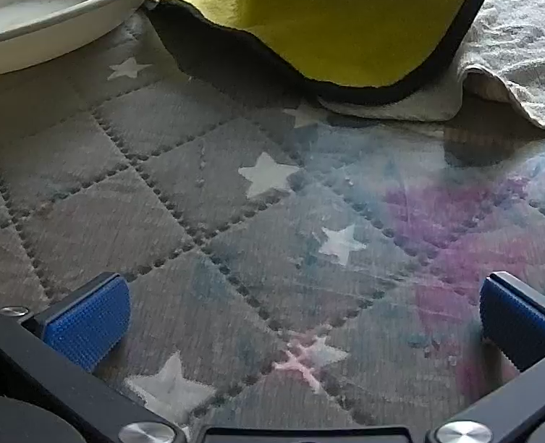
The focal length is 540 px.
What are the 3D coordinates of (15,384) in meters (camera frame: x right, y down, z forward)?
(-0.040, 0.026, 0.075)

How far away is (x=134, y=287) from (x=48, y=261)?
0.116ft

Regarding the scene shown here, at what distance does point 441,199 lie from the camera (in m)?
0.19

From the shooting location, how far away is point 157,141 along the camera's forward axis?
0.22 metres

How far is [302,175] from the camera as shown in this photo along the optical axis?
20.3cm

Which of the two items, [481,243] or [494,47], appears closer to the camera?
[481,243]

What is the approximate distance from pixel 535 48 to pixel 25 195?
28.1 cm

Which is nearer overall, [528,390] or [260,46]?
[528,390]

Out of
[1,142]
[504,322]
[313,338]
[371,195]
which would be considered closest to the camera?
[504,322]

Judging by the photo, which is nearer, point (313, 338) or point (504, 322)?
point (504, 322)

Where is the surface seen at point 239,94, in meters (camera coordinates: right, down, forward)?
(-0.015, -0.059, 0.248)

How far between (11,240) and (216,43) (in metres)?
0.16

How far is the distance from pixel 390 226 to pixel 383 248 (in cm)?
1.1

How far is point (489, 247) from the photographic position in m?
0.17

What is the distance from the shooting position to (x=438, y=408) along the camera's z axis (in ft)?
0.43

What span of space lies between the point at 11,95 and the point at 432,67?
0.22 metres

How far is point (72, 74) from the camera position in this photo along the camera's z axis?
0.27m

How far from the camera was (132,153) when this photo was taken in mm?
220

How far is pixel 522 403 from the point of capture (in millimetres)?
64

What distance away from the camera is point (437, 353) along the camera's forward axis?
0.473 feet

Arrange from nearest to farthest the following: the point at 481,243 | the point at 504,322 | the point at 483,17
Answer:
the point at 504,322
the point at 481,243
the point at 483,17

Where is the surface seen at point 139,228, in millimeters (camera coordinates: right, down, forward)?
(-47, 3, 187)

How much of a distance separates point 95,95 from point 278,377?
176mm
